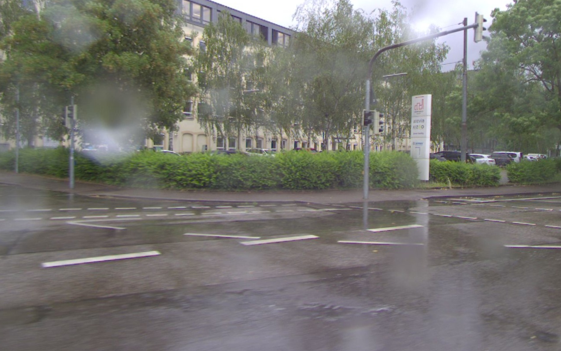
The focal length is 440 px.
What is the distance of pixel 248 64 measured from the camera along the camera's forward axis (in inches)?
1629

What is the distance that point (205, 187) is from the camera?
1628 centimetres

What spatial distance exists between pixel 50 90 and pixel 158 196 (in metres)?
10.6

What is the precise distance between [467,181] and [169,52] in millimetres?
15276

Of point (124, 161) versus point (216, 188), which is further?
point (124, 161)

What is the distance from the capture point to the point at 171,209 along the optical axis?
16653mm

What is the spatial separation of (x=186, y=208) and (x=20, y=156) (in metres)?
15.0

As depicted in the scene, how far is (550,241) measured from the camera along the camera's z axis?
7542mm

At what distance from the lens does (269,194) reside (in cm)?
1467

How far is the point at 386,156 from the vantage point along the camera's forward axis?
19.0m

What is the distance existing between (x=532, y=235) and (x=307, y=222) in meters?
9.57

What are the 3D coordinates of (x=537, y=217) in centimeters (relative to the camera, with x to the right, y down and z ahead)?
(648, 103, 1061)

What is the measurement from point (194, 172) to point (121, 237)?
21.1 ft

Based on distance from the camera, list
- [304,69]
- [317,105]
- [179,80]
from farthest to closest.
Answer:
[317,105]
[304,69]
[179,80]

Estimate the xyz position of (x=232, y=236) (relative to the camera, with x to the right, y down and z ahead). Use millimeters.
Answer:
(-1734, 2125, 16248)

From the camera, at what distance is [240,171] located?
16233 millimetres

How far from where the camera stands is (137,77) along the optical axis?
20.1m

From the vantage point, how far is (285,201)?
1435 cm

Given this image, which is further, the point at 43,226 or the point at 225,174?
the point at 225,174

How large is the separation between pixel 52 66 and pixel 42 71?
5.94 ft

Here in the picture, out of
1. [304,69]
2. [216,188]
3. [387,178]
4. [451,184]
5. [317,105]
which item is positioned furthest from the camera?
[317,105]

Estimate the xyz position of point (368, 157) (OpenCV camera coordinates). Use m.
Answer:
(3.75, -0.74, 18.31)

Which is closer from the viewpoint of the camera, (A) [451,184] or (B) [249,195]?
(B) [249,195]
